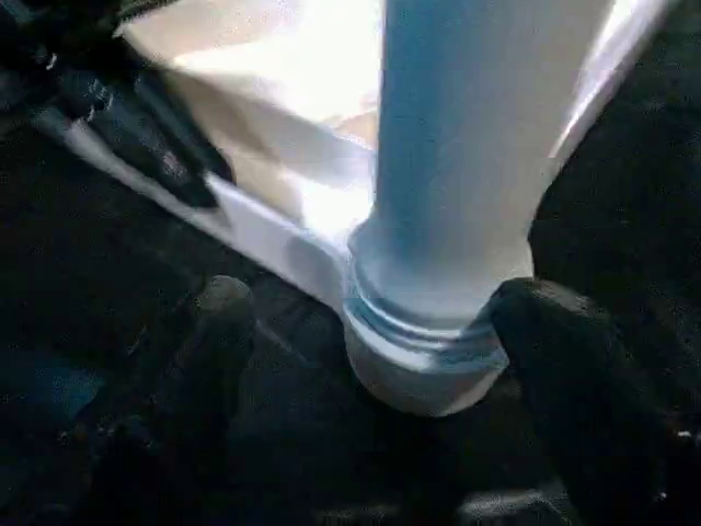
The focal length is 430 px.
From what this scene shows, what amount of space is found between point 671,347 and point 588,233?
59 millimetres

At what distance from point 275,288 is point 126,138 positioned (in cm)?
8.6

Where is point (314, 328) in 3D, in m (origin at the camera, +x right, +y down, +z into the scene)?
(-0.015, 0.025, 0.173)

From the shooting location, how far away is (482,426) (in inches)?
5.74

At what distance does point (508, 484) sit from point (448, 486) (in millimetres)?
19

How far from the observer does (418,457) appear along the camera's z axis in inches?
5.52

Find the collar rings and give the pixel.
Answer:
[421,328]

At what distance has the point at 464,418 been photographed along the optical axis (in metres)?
0.148

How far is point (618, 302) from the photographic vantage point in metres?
0.171

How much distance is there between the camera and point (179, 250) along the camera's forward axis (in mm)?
199

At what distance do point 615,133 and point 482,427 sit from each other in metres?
0.199

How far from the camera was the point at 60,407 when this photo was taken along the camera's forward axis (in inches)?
5.92

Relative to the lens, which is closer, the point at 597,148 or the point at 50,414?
the point at 50,414

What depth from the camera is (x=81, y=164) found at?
9.61 inches

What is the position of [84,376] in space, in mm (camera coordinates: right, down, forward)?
(-99, 41, 158)

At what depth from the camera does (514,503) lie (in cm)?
13.0
